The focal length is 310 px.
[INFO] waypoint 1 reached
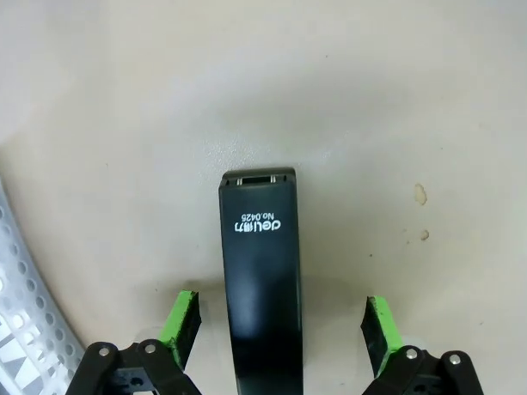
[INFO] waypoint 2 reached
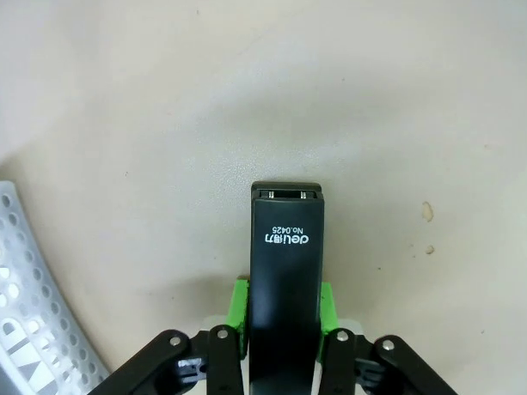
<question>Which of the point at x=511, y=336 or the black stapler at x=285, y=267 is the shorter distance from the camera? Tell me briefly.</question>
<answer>The black stapler at x=285, y=267, I think.</answer>
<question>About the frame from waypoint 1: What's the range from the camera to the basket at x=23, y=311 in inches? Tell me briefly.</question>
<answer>Looks like 5.5 inches.</answer>
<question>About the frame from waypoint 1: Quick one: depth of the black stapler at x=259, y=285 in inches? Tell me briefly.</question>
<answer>About 4.8 inches.</answer>
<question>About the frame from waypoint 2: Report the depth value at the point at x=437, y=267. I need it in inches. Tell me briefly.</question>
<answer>Around 5.6 inches.</answer>
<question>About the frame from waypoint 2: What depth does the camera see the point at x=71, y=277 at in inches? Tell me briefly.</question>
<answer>It's about 6.7 inches away.</answer>
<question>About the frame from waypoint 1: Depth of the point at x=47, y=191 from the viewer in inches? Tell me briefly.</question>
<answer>It's roughly 6.1 inches from the lens.</answer>
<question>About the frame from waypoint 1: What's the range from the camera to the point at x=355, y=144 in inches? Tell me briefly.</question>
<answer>Estimated at 5.2 inches.</answer>
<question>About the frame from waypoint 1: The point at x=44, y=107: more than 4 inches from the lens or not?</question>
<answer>Yes</answer>
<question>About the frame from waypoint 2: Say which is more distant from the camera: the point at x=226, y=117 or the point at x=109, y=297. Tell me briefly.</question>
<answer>My answer is the point at x=109, y=297.</answer>
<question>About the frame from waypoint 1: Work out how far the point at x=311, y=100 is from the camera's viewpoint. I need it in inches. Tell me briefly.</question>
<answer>5.1 inches or so.</answer>
